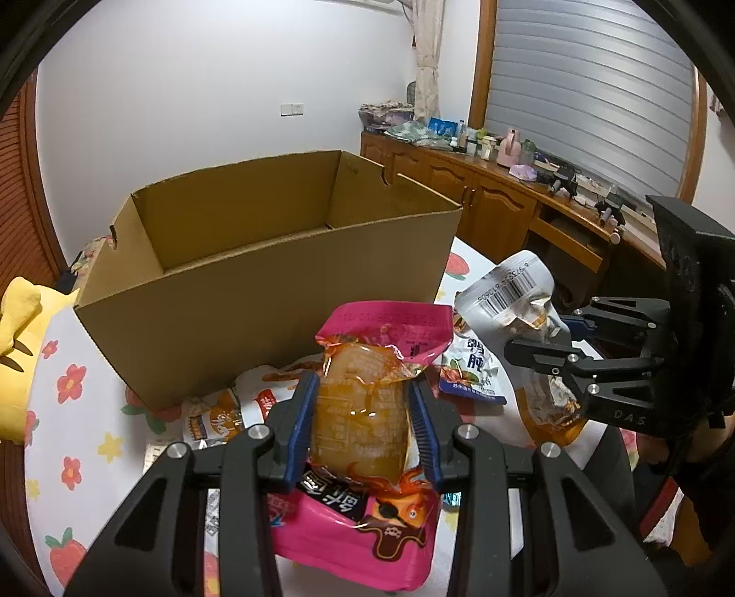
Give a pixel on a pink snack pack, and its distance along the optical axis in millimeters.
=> [368, 413], 91 mm
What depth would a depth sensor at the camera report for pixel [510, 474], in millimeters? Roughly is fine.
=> 61
